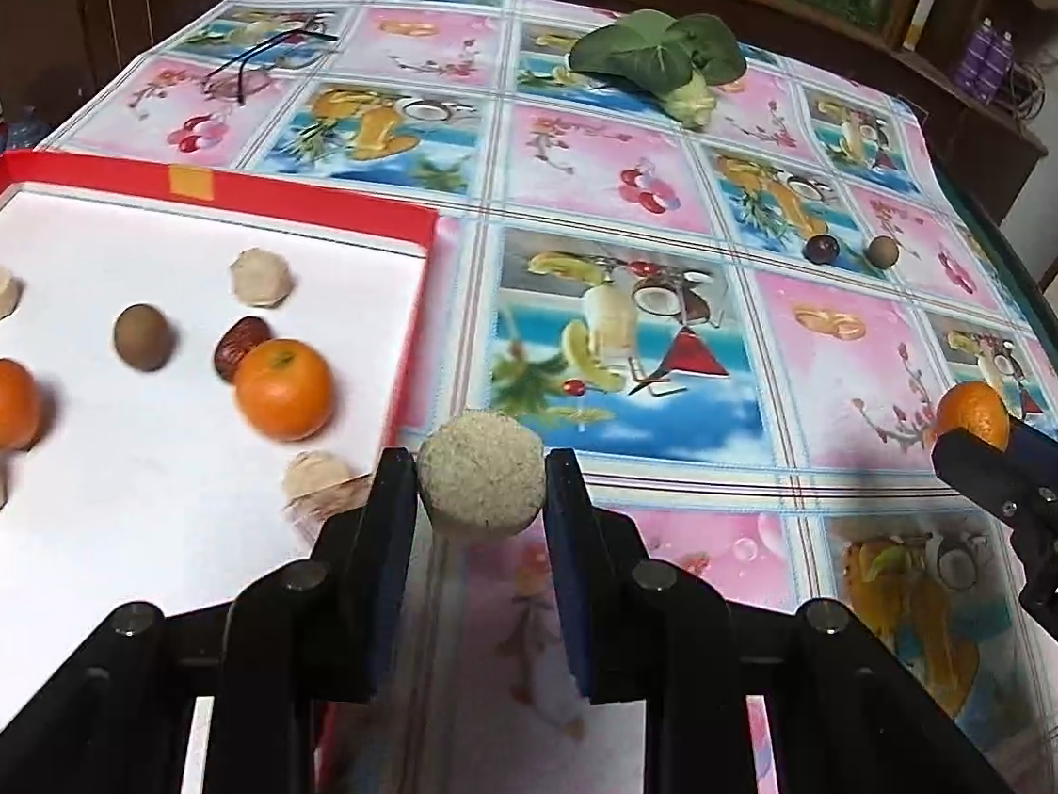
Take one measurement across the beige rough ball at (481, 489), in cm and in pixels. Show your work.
True size ≈ 2.8 cm
Edge pixels: (478, 409), (483, 539)
Apparent size = √((483 - 478)² + (539 - 409)²) = 130 px
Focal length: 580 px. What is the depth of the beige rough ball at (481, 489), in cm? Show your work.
Depth = focal length · true size / apparent size = 580 · 2.8 / 130 = 12.5 cm
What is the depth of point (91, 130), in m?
0.31
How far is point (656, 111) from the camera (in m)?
0.43
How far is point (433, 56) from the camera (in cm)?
44.0
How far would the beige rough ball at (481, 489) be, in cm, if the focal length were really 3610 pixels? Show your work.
Depth = focal length · true size / apparent size = 3610 · 2.8 / 130 = 77.8 cm
